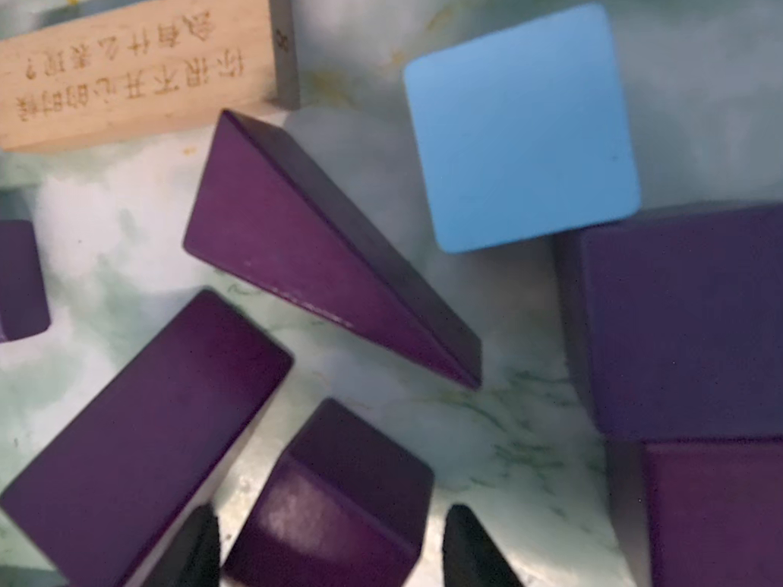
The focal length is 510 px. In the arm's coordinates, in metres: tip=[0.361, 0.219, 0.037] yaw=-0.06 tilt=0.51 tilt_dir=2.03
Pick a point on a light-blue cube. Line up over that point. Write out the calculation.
Light-blue cube: at (523, 126)
Going straight down, the gripper lands at: (320, 534)
Offset right in the picture ≈ 0.034 m
Offset up in the picture ≈ 0.068 m
Picture right, in the arm's axes = (cos(yaw), sin(yaw)) = (cos(-0.06), sin(-0.06)) = (0.998, -0.060)
Picture up, in the arm's axes = (-sin(yaw), cos(yaw)) = (0.060, 0.998)
Move = offset right × picture right + offset up × picture up = 0.034 × (0.998, -0.060) + 0.068 × (0.060, 0.998) = (0.038, 0.066) m
New position = tip + move = (0.361, 0.219) + (0.038, 0.066) = (0.399, 0.285) m
Distance to move = √(0.038² + 0.066²) = 0.076 m
Already lined up (within 0.02 m)? 0.076 ≥ 0.02, so no
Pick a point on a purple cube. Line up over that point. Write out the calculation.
Purple cube: at (333, 525)
Going straight down, the gripper lands at: (320, 534)
Offset right in the picture ≈ 0.004 m
Offset up in the picture ≈ 0.004 m
Picture right, in the arm's axes = (cos(yaw), sin(yaw)) = (cos(-0.06), sin(-0.06)) = (0.998, -0.060)
Picture up, in the arm's axes = (-sin(yaw), cos(yaw)) = (0.060, 0.998)
Move = offset right × picture right + offset up × picture up = 0.004 × (0.998, -0.060) + 0.004 × (0.060, 0.998) = (0.004, 0.004) m
New position = tip + move = (0.361, 0.219) + (0.004, 0.004) = (0.365, 0.223) m
Distance to move = √(0.004² + 0.004²) = 0.006 m
Already lined up (within 0.02 m)? 0.006 < 0.02, so yes
